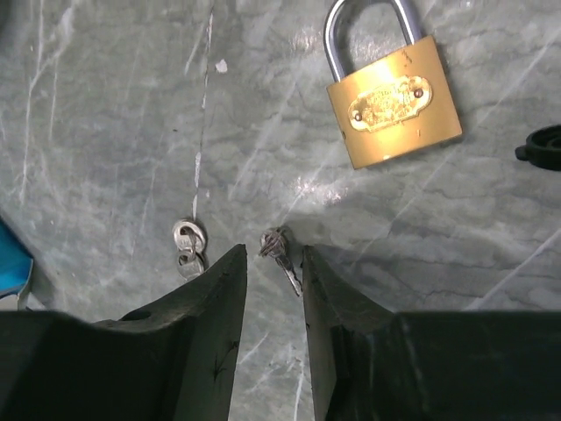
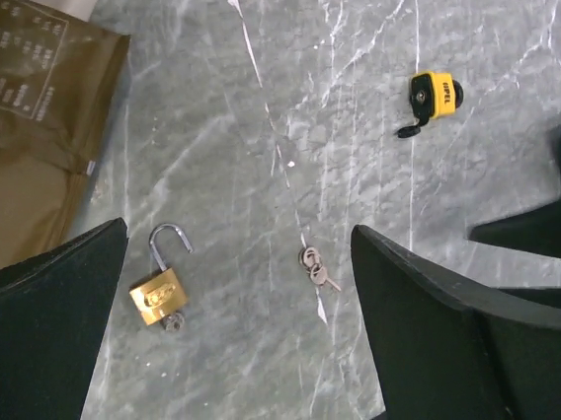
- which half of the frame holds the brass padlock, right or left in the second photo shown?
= left
